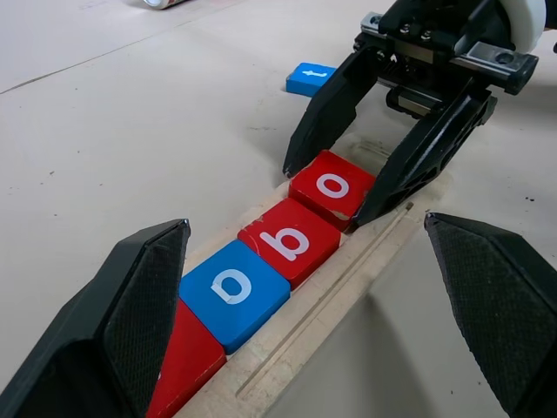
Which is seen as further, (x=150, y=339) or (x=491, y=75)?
(x=491, y=75)

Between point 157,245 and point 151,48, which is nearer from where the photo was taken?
point 157,245

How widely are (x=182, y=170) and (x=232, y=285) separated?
8.4cm

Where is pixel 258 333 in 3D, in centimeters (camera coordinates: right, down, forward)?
(-0.7, 4.2, 11.6)

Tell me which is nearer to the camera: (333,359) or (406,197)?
(333,359)

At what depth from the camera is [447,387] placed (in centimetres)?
10.6

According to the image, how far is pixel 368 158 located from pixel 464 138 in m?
0.048

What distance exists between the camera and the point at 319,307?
0.406ft

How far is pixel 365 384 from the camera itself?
0.108 metres

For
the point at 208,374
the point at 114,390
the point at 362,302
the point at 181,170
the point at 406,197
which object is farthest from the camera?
the point at 181,170

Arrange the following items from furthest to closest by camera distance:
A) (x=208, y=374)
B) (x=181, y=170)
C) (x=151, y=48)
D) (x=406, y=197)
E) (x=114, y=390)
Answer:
(x=151, y=48)
(x=181, y=170)
(x=406, y=197)
(x=208, y=374)
(x=114, y=390)

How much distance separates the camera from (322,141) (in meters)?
0.175

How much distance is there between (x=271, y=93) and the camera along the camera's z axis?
0.233 meters

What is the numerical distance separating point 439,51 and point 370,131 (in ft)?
0.224

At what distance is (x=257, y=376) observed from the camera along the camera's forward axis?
10.8 cm

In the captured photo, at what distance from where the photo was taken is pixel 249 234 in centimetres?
13.8

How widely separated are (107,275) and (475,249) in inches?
3.13

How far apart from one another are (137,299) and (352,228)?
99mm

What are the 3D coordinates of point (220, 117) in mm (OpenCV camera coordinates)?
(-37, -58, 215)

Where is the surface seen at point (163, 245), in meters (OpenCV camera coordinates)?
(-0.028, 0.009, 0.083)

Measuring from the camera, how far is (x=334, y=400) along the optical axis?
104 millimetres

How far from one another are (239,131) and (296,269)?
0.108 metres

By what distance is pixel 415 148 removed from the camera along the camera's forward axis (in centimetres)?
13.6
